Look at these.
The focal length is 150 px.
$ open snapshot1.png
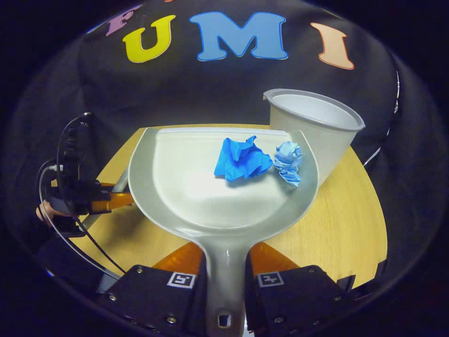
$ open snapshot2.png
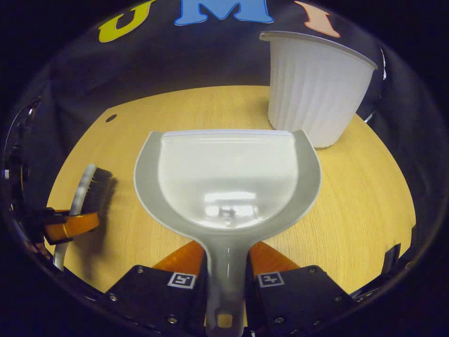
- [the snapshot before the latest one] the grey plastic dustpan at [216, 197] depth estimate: 6.2 inches
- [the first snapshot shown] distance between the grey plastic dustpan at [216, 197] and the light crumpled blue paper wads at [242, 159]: 2.1 inches
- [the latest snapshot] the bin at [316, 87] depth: 6.0 inches
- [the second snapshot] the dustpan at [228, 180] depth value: 6.7 inches
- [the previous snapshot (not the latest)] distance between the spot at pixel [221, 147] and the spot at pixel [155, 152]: 3.4 inches
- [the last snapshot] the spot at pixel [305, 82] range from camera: 6.2 inches
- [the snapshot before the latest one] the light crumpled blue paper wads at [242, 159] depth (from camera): 6.2 inches
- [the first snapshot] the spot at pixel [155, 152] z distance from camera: 7.0 inches
